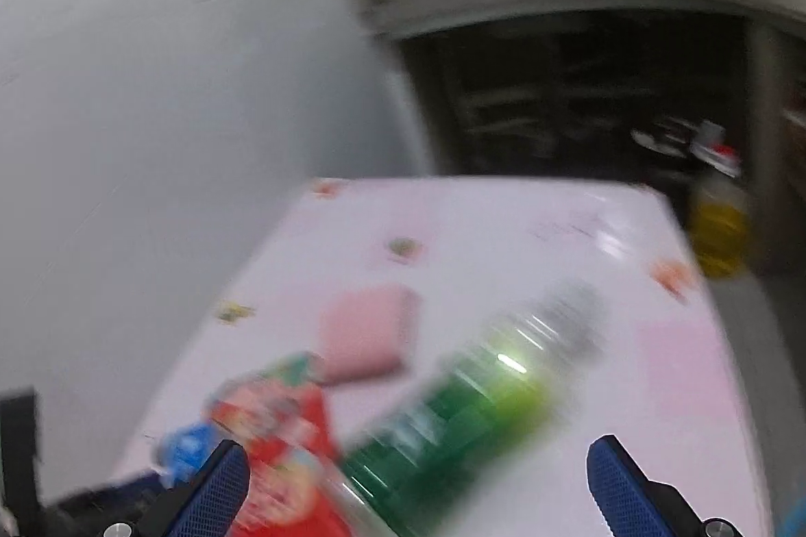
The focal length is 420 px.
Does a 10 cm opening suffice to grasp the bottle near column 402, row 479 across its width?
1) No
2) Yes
2
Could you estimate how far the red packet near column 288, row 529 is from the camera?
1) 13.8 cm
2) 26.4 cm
2
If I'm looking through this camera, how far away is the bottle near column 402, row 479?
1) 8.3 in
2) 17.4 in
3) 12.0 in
1
